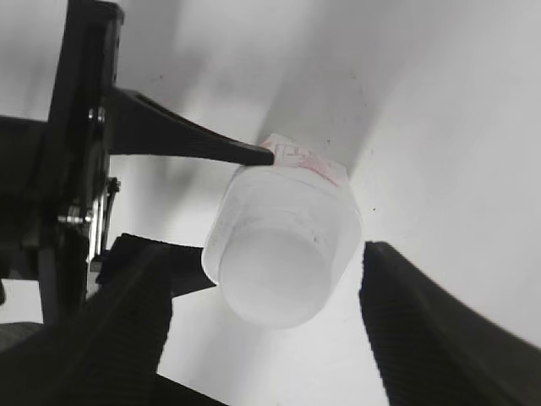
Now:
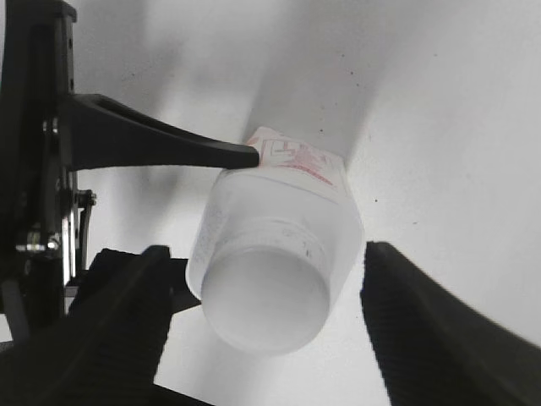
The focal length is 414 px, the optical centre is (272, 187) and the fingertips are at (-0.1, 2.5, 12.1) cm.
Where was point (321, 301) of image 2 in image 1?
[324, 280]
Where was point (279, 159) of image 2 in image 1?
[290, 161]
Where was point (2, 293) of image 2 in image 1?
[39, 260]
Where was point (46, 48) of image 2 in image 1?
[98, 45]
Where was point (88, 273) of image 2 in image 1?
[109, 253]
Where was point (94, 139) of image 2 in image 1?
[133, 128]
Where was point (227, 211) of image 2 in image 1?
[245, 200]
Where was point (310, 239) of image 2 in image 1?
[317, 229]
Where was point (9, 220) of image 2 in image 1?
[54, 193]
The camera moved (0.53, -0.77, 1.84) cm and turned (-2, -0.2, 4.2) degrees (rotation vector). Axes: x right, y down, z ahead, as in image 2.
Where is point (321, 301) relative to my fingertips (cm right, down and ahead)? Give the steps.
Match in image 1: (324, 280)
Lens distortion: small
Corrected for the turn = (324, 280) rotated by (2, 0.2, -4.2) degrees = (331, 261)
Shift in y = 261 - 301 = -40 px
Pixels from centre = 261 - 187 = 74 px
Depth = (focal length · move down - pixels from centre · move ahead) / shift = (414 · (-0.77) - 74 · 1.84) / (-40) = (-318.78 - 136.16) / (-40) = -454.94 / (-40) = 11.4 cm
Right of the camera = (x - centre x) · depth / focal length = (321 - 272) · 11.4 / 414 = 1.3 cm
Down from the camera = (y - centre y) · depth / focal length = (301 - 187) · 11.4 / 414 = 3.1 cm
From the fingertips = (right, down, depth) - fingertips = (1.3, 3.1, 11.4) - (-0.1, 2.5, 12.1) = (1.4, 0.6, -0.7) cm
Between the fingers? yes
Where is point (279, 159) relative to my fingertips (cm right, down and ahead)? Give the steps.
Match in image 1: (290, 161)
Lens distortion: small
Corrected for the turn = (290, 161) rotated by (2, 0.2, -4.2) degrees = (289, 145)
Shift in y = 145 - 159 = -14 px
Pixels from centre = 145 - 187 = -42 px
Depth = (focal length · move down - pixels from centre · move ahead) / shift = (414 · (-0.77) - (-42) · 1.84) / (-14) = (-318.78 - (-77.28)) / (-14) = -241.5 / (-14) = 17.2 cm
Right of the camera = (x - centre x) · depth / focal length = (279 - 272) · 17.2 / 414 = 0.3 cm
Down from the camera = (y - centre y) · depth / focal length = (159 - 187) · 17.2 / 414 = -1.2 cm
From the fingertips = (right, down, depth) - fingertips = (0.3, -1.2, 17.2) - (-0.1, 2.5, 12.1) = (0.4, -3.7, 5.1) cm
Between the fingers? no
